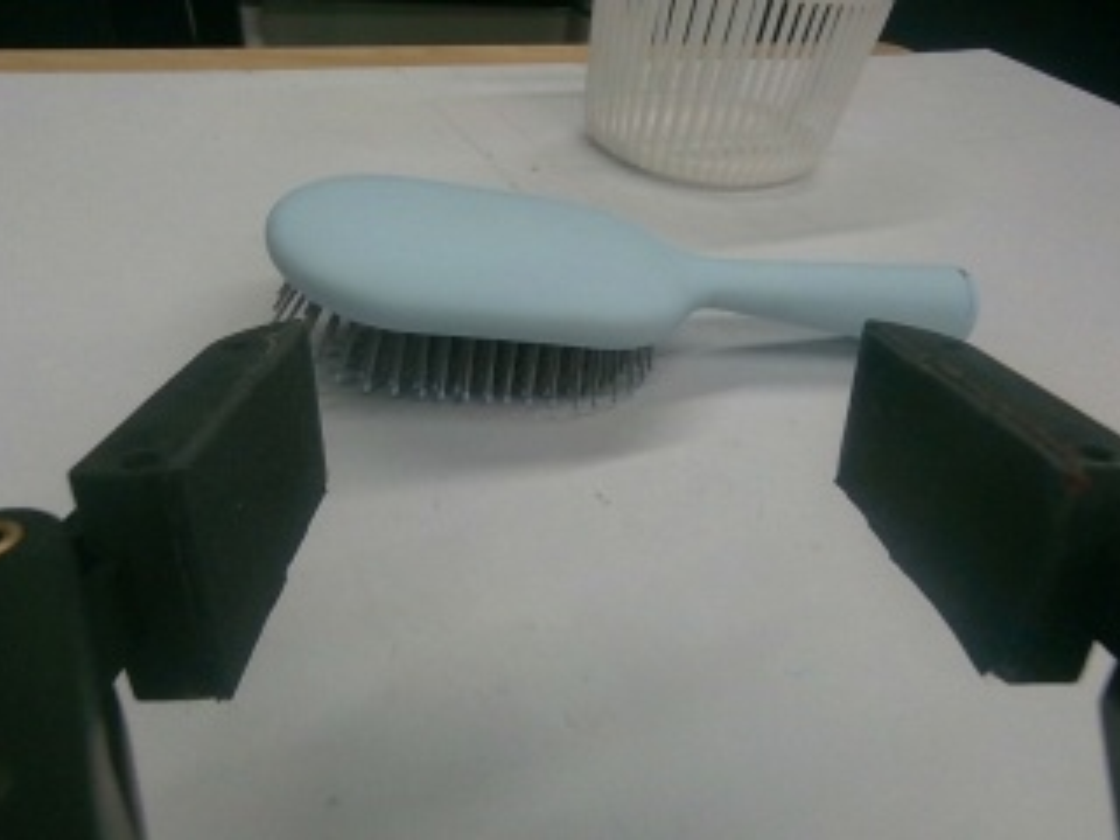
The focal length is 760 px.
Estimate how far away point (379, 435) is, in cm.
20.2
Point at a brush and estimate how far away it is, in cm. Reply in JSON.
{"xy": [477, 292], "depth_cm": 19.0}
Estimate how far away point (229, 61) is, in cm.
44.3
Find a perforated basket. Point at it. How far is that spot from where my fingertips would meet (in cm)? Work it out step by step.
Where the fingertips would meet: pixel (580, 387), depth ~ 10.8 cm
Perforated basket: pixel (722, 78), depth ~ 31.6 cm
Forward = object depth - fingertip depth = 31.6 - 10.8 = 20.8 cm
Right of the fingertips ~ 6.9 cm
Down from the fingertips ~ -13.8 cm
Straight-line distance = sqrt(forward**2 + right**2 + down**2) = sqrt(20.8**2 + 6.9**2 + (-13.8)**2) = 25.9 cm
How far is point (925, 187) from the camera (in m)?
0.40
